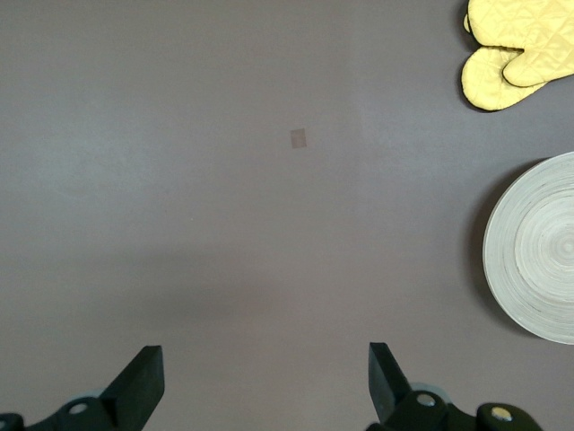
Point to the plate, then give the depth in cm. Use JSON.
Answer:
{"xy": [538, 252], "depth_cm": 54.8}

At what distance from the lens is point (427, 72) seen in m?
0.55

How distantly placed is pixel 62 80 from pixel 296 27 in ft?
1.30

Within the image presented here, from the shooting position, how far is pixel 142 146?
1.886 ft

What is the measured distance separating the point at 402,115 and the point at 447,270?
264 millimetres

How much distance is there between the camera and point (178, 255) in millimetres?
586

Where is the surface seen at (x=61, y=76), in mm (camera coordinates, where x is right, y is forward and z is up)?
(-379, 571, 236)

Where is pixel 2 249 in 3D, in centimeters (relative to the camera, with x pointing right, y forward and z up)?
(-49.9, 59.9, -5.2)

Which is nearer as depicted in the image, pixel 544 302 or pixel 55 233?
pixel 544 302

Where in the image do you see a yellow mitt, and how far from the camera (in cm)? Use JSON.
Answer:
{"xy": [529, 27], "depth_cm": 51.4}

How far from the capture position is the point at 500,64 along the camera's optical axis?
52.7cm

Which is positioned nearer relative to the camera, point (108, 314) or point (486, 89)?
point (486, 89)

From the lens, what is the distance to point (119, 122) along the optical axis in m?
0.57

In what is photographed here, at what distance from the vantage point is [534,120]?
546mm

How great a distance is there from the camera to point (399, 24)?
543 mm

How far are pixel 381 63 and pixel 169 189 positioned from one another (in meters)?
0.40

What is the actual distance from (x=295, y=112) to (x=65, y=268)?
47.6 centimetres

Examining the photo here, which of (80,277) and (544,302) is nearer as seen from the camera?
(544,302)

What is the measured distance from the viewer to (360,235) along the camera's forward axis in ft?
1.88
